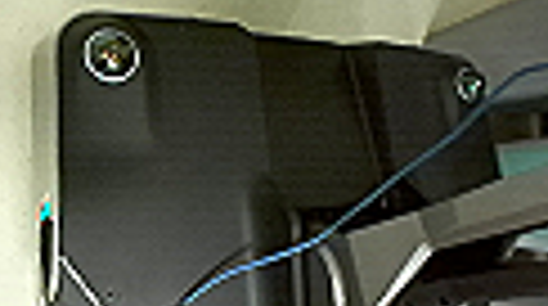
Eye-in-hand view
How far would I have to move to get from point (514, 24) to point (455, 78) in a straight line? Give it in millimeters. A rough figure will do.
Approx. 318 mm
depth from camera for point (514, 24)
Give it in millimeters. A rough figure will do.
Approx. 854 mm
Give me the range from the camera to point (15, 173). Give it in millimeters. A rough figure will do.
Approx. 601 mm
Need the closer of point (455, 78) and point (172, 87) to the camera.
Point (172, 87)
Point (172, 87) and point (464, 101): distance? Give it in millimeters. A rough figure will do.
Approx. 466 mm
